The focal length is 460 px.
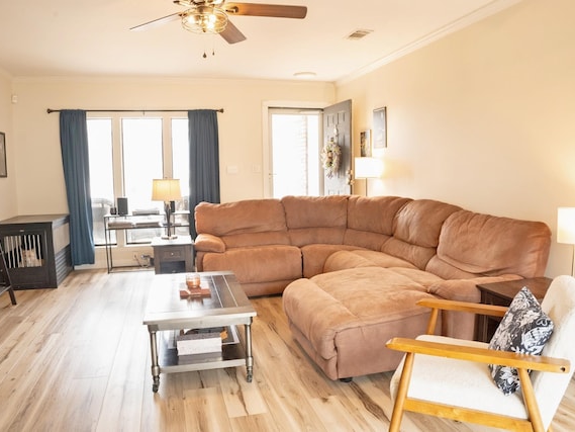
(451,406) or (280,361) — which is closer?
(451,406)

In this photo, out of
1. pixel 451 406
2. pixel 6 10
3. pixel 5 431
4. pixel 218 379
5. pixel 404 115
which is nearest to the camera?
pixel 451 406

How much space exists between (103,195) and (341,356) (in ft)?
15.4

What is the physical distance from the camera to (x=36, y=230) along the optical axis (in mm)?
5081

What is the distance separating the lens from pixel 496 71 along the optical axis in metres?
3.50

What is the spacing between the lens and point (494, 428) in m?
1.72

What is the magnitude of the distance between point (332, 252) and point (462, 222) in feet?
4.92

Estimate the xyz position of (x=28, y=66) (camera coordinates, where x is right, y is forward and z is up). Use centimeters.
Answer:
(-293, 529, 170)

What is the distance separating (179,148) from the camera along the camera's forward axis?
6.33m

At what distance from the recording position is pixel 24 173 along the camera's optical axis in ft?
19.6

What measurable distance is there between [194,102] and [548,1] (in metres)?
4.45

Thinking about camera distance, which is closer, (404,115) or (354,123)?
(404,115)

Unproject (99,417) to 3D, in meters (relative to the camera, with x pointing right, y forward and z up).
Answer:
(-0.98, 2.42, -1.05)

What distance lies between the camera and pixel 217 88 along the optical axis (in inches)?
249

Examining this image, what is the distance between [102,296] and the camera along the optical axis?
4778 mm

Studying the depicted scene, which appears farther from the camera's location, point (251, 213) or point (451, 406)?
point (251, 213)

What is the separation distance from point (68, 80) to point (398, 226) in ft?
14.9

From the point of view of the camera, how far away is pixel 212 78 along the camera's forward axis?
6229 millimetres

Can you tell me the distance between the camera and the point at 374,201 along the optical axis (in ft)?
16.1

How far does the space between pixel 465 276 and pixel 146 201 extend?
4.46m

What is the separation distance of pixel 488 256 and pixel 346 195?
8.37 ft

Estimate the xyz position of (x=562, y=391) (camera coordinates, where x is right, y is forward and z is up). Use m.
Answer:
(1.01, 1.66, -0.64)

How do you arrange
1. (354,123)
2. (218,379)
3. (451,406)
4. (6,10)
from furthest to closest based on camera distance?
(354,123) > (6,10) > (218,379) > (451,406)
